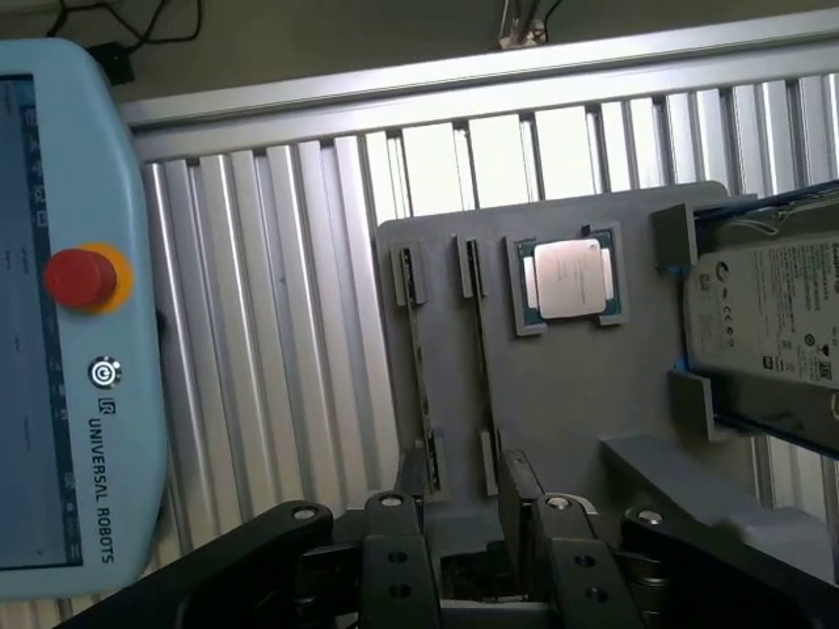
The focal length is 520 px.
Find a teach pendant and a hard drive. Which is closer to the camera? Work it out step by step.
Teach pendant: pixel (64, 316), depth ~ 26.7 cm
Hard drive: pixel (774, 321), depth ~ 22.4 cm
Compare the depths: 22.4 < 26.7
Closer to the camera: hard drive
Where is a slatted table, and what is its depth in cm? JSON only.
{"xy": [302, 262], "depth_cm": 30.8}
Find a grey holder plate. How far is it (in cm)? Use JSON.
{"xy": [564, 393], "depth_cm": 30.4}
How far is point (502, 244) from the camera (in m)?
0.300
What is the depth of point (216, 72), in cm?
112.2
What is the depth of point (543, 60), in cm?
30.1
